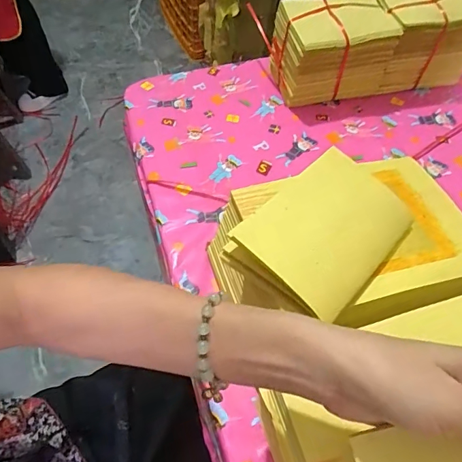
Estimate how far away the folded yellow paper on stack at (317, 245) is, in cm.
39.1
